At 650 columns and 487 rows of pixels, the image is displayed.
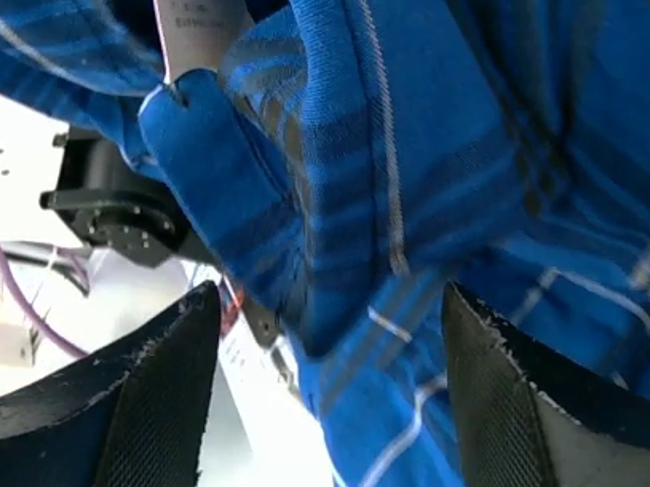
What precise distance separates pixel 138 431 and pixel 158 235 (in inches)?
13.56

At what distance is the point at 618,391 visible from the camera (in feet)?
0.282

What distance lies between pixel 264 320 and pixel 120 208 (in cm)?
12.8

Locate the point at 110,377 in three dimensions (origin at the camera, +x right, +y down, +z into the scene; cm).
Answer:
(-3.0, 1.9, 9.0)

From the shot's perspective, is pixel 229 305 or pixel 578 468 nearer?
pixel 578 468

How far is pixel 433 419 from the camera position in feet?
0.728

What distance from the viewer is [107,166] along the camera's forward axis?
403mm

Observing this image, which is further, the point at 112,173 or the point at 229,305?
the point at 229,305

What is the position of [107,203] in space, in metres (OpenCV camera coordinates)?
(-0.135, -0.025, 0.393)

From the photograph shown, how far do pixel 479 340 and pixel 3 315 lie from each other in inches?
40.97

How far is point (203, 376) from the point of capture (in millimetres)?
130

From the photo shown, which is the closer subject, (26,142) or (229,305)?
(26,142)

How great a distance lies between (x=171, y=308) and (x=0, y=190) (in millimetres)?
340

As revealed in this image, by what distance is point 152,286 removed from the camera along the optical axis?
0.633 meters

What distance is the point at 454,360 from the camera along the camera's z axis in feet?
0.439

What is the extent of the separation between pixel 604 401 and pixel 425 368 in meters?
0.151

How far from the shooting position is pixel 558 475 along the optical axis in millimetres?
72

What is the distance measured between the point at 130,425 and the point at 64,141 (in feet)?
1.234

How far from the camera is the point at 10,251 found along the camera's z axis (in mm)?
744

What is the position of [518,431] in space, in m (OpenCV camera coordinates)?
(0.027, 0.026, 0.088)

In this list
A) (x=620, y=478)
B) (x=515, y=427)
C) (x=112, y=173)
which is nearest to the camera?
(x=620, y=478)

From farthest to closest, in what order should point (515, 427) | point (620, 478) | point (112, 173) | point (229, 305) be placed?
point (229, 305) → point (112, 173) → point (515, 427) → point (620, 478)

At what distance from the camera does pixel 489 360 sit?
0.104m
